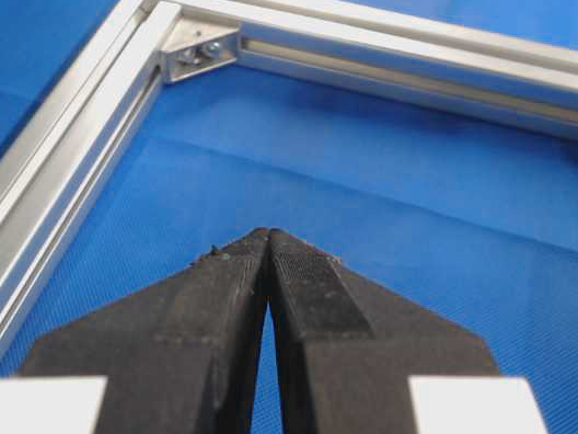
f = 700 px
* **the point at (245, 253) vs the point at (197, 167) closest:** the point at (245, 253)
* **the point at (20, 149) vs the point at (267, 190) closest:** the point at (20, 149)
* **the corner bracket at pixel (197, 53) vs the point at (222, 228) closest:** the point at (222, 228)
